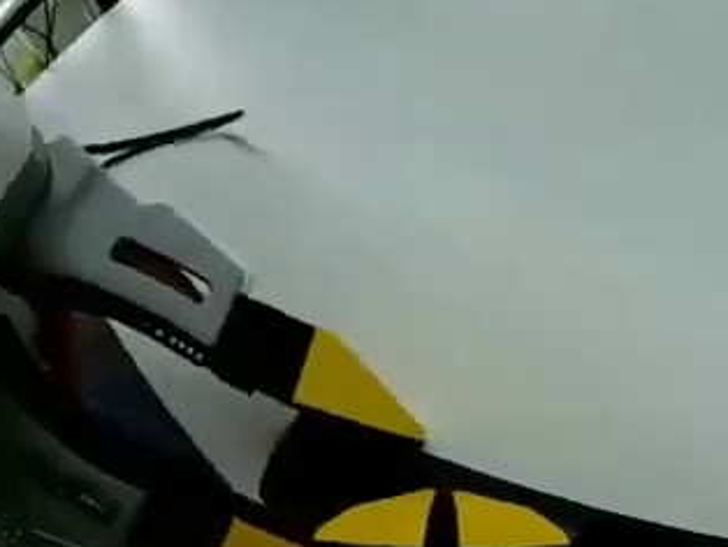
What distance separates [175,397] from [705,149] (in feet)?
0.797

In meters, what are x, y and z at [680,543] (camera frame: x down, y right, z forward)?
(0.076, 0.083, 0.098)

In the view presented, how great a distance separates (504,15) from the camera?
246 millimetres

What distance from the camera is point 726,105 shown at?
0.540ft

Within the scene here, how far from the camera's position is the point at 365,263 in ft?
0.624

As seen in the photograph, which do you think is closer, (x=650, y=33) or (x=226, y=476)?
(x=226, y=476)

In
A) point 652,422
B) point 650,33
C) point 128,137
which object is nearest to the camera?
point 652,422

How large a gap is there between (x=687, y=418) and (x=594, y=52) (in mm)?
181

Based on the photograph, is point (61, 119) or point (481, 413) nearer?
point (481, 413)

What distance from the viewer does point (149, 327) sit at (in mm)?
126

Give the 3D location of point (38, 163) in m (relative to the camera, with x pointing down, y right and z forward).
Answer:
(-0.026, -0.081, 0.099)

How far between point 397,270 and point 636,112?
0.125 m

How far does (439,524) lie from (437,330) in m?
0.079

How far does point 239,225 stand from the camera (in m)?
0.227

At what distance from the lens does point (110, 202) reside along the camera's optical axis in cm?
12.0

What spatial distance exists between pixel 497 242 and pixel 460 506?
103mm

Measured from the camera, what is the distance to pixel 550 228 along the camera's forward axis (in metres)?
0.169

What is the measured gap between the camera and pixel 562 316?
5.96 inches

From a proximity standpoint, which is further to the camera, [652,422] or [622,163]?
[622,163]

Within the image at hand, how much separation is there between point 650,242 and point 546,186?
47 millimetres

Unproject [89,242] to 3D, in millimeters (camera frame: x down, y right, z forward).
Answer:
(-8, -73, 114)

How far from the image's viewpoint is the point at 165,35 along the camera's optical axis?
16.27 inches

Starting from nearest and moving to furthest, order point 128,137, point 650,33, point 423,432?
point 423,432 < point 650,33 < point 128,137
